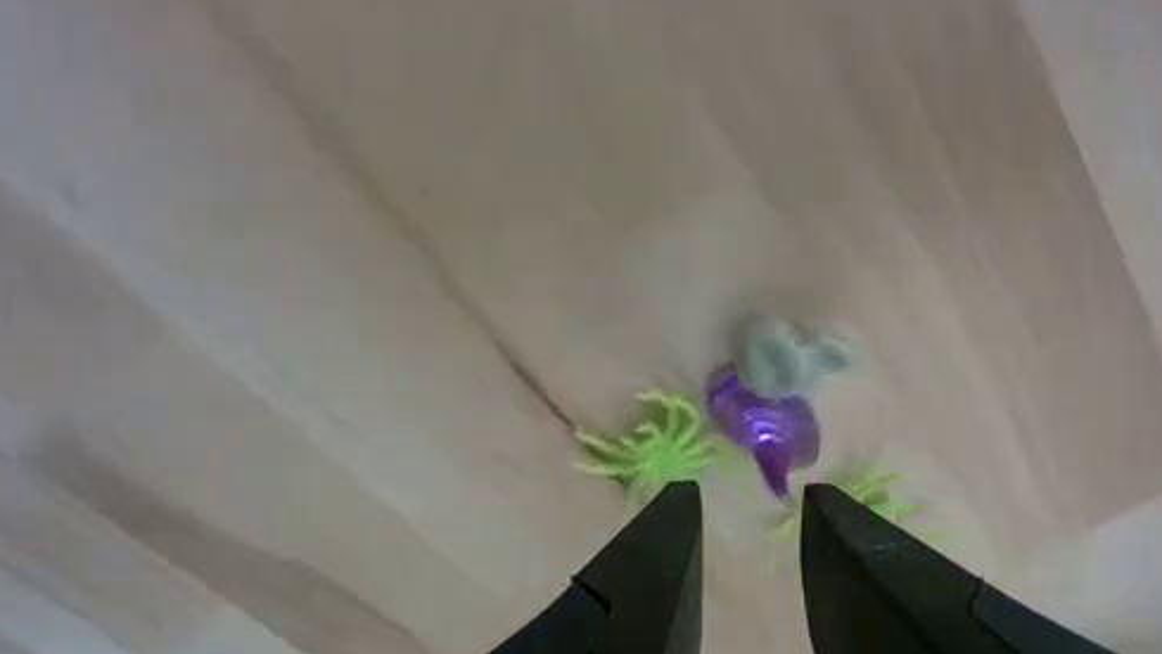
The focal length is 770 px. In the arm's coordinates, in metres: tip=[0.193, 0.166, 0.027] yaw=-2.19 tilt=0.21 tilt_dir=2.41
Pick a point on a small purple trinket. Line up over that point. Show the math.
Small purple trinket: at (771, 425)
Going straight down, the gripper lands at: (760, 419)
Offset right in the image ~ 0.001 m
Offset up in the image ~ -0.002 m
Image right, in the arm's axes = (cos(yaw), sin(yaw)) = (cos(-2.19), sin(-2.19)) = (-0.580, -0.814)
Image up, in the arm's axes = (-sin(yaw), cos(yaw)) = (0.814, -0.580)
Move = offset right * image right + offset up * image up = 0.001 * (-0.580, -0.814) + (-0.002) * (0.814, -0.580) = (-0.002, 0.000) m
New position = tip + move = (0.193, 0.166) + (-0.002, 0.000) = (0.191, 0.166) m
Distance to move = sqrt((-0.002)**2 + 0.000**2) = 0.002 m
Lined up already (within 0.02 m)? 0.002 < 0.02, so yes
